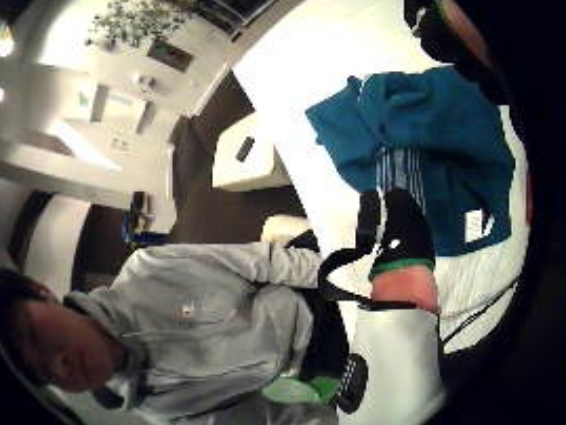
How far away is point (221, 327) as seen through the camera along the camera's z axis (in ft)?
0.932

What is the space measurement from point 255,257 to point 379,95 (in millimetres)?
419

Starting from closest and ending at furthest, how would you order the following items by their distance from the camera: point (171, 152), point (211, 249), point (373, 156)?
point (373, 156) < point (211, 249) < point (171, 152)

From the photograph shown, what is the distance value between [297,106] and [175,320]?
20.93 inches

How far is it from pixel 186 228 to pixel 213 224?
25.72 inches

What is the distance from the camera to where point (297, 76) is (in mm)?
335

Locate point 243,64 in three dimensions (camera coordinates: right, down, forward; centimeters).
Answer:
(-14.3, -63.6, 51.0)

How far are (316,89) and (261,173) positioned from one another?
1.748ft

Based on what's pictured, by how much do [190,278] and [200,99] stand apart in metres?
3.090

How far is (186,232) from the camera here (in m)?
1.846

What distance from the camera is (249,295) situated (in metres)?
0.371

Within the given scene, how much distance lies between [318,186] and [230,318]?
12.70 inches

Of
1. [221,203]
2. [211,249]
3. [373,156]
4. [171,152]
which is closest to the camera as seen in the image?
[373,156]

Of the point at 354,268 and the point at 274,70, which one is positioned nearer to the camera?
the point at 354,268

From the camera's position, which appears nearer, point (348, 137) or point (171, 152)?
point (348, 137)

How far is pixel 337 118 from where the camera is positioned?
0.249 metres

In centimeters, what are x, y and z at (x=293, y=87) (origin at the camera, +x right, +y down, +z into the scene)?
(3.9, -31.0, 34.0)

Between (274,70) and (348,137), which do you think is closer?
(348,137)

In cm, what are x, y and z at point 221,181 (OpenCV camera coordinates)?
(-38.6, -19.5, 98.0)

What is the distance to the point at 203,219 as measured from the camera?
5.378 ft

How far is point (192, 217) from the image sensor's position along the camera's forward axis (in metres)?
1.785

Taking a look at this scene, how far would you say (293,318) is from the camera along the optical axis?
372mm

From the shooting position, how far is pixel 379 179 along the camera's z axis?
215 millimetres
